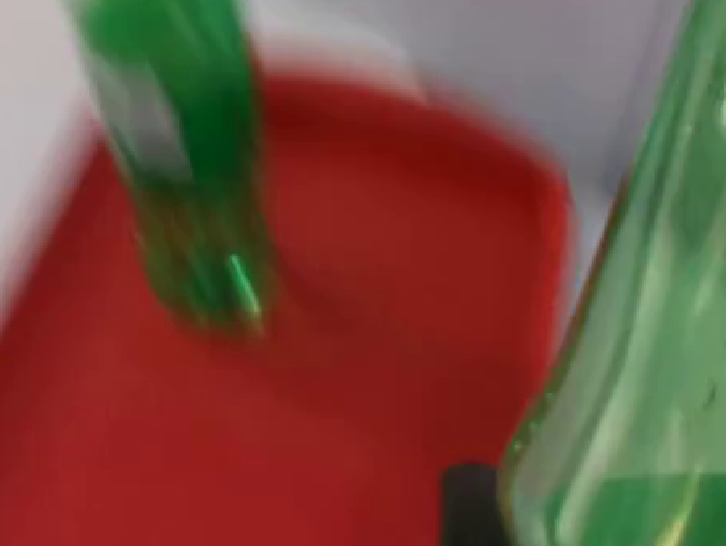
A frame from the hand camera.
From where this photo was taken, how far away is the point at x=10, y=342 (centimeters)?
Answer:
roughly 50 centimeters
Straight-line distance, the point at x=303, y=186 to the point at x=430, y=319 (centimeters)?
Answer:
roughly 12 centimeters
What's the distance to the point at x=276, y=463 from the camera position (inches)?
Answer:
roughly 18 inches
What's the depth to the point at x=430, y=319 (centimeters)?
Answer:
roughly 52 centimeters
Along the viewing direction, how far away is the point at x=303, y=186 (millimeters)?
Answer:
roughly 581 millimeters
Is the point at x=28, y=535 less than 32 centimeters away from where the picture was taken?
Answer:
no
